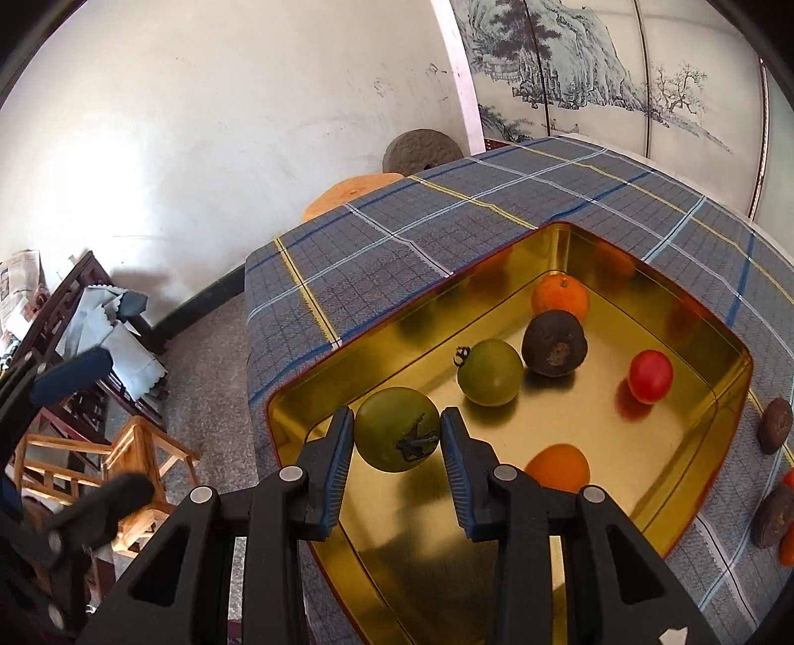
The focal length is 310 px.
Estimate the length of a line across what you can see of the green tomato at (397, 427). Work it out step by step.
Real size ≈ 3.5 cm
Endpoints: (397, 386), (397, 473)
Size in the image = 473 - 386 = 87 px
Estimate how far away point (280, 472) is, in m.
0.07
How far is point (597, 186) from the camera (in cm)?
29.8
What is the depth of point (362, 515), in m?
0.15
